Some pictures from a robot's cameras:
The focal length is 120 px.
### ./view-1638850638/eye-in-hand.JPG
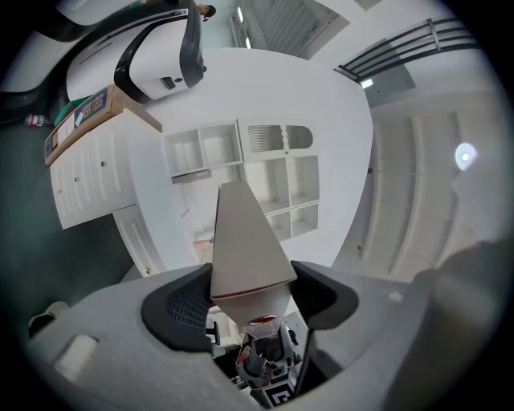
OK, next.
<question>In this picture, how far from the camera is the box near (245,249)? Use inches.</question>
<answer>3.8</answer>
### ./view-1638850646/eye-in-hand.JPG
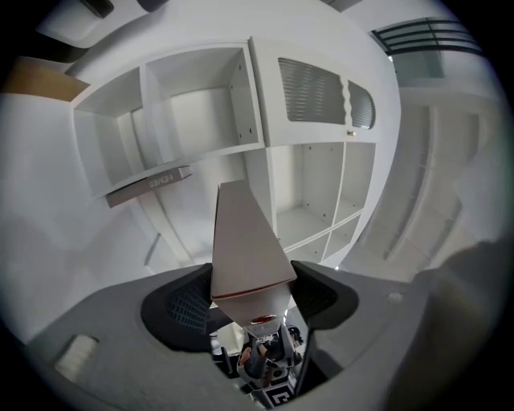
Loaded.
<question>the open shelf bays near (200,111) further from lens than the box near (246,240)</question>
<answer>Yes</answer>
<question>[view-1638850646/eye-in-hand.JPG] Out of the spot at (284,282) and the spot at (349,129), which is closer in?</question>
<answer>spot at (284,282)</answer>
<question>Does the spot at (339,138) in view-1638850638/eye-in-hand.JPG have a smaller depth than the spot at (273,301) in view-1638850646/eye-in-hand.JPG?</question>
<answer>No</answer>
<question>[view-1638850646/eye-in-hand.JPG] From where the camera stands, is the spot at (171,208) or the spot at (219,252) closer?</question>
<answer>spot at (219,252)</answer>
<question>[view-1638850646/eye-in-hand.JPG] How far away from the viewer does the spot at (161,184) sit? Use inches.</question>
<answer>10.9</answer>
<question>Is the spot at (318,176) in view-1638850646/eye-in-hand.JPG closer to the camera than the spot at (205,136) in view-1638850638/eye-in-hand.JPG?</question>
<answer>Yes</answer>
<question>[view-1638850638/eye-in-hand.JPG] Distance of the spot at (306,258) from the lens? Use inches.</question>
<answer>57.4</answer>
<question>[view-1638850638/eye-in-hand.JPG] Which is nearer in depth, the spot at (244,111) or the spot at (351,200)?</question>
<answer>spot at (244,111)</answer>
